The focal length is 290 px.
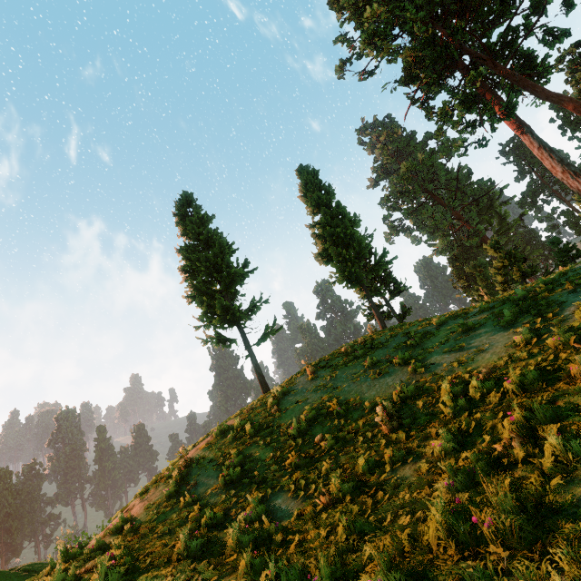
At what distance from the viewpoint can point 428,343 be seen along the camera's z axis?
11.4 m

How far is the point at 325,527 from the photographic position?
15.4ft

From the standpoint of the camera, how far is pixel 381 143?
2689 inches

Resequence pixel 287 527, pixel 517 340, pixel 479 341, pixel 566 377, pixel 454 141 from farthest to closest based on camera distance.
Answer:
pixel 454 141 > pixel 479 341 > pixel 517 340 > pixel 287 527 > pixel 566 377

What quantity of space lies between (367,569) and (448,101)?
2737 centimetres

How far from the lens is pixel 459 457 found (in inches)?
192

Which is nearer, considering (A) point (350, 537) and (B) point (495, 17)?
(A) point (350, 537)

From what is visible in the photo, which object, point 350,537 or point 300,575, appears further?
point 350,537

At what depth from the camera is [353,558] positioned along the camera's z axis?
3.35 m

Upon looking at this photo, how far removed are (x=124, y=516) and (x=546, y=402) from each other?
39.8 feet

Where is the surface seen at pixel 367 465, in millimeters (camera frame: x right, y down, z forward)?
(1688, 3844, 6391)

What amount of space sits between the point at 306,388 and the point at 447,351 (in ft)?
19.0

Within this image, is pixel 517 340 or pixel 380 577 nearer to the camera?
pixel 380 577

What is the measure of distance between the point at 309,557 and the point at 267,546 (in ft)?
3.70

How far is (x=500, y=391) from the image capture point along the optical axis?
599 centimetres

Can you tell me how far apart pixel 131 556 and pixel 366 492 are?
571cm

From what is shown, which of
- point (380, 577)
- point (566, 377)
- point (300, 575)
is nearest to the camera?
point (380, 577)

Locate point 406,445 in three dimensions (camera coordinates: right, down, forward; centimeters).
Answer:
(251, 336, 630)

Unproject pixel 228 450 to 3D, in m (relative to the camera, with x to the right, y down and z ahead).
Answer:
(-2.24, 5.78, 10.48)

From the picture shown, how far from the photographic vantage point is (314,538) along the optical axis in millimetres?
4559

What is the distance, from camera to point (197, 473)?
33.1 feet

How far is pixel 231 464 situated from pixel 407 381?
247 inches

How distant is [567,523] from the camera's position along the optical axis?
90.7 inches
